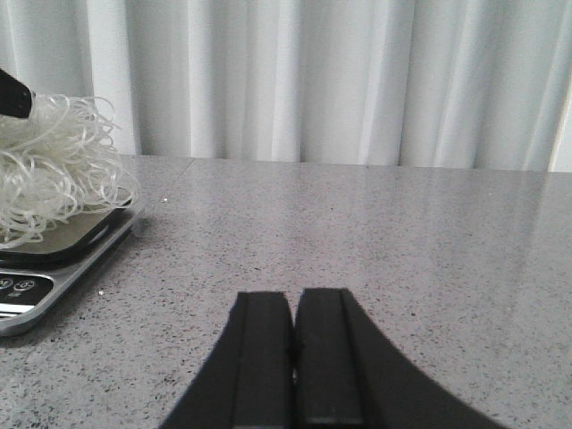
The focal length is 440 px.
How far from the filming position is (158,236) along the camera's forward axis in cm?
41.7

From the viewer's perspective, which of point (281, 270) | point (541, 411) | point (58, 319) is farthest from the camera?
point (281, 270)

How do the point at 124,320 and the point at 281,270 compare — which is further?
the point at 281,270

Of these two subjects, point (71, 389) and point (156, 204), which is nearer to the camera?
point (71, 389)

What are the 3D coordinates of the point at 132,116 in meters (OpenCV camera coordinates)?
(-0.232, -0.135, 0.682)

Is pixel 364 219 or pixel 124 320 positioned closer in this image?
pixel 124 320

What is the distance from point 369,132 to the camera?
69.7 centimetres

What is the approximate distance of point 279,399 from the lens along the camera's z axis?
0.234ft

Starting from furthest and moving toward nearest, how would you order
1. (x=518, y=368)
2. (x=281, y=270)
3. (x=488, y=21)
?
(x=488, y=21), (x=281, y=270), (x=518, y=368)

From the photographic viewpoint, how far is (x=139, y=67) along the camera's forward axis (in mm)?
672

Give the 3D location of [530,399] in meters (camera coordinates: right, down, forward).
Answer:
(0.135, 0.106, 0.241)

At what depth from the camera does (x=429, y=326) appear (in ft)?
0.985

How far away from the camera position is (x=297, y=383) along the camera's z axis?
0.265ft

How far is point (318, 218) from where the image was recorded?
0.476 m

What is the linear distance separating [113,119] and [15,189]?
414 mm

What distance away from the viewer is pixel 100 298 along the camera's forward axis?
31.6cm

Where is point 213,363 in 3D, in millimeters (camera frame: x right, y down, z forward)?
(-13, 29, 79)

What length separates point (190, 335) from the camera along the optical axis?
0.918 feet

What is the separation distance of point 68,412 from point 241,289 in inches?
5.57

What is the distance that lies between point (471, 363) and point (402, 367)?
224 millimetres

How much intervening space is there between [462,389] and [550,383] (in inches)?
2.12

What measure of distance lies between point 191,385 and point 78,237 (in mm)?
284

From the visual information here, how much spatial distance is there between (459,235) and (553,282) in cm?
10.0
